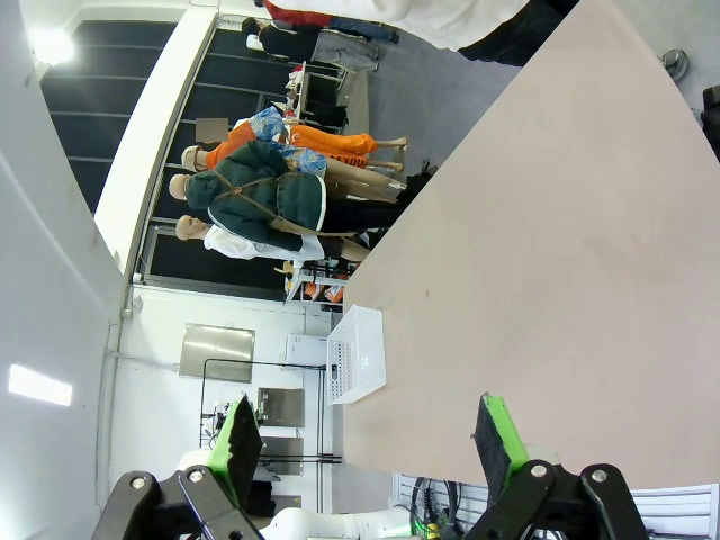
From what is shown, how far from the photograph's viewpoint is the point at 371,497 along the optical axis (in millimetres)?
3015

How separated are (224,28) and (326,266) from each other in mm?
4545

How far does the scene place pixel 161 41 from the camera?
179.42 inches

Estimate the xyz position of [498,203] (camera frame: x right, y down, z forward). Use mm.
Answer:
(213, -126, 602)

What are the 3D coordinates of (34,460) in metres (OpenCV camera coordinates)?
(-2.112, 1.140, 1.819)

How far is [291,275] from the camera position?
3627 millimetres

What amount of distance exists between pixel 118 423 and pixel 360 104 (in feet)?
14.92

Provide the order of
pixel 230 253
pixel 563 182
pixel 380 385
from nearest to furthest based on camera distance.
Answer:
pixel 563 182 < pixel 380 385 < pixel 230 253

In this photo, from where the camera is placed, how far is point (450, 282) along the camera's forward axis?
725 millimetres

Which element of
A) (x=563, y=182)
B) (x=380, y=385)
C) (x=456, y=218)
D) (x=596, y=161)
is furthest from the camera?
(x=380, y=385)

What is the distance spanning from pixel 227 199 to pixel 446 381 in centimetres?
172.6

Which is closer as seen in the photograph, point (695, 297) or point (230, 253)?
point (695, 297)

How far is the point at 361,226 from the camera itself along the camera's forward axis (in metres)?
2.42

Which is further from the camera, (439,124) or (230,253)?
(439,124)

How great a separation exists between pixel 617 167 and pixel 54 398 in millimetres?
3233

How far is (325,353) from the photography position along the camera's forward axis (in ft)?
14.25

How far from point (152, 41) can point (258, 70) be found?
1672mm

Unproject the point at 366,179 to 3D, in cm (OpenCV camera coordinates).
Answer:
(2.8, -69.7, 265.9)

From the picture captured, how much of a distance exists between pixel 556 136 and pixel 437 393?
48.2 centimetres

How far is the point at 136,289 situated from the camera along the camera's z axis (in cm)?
402.2

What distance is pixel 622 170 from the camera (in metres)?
0.37

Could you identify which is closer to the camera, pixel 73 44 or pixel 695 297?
pixel 695 297

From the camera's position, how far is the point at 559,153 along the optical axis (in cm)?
47.4
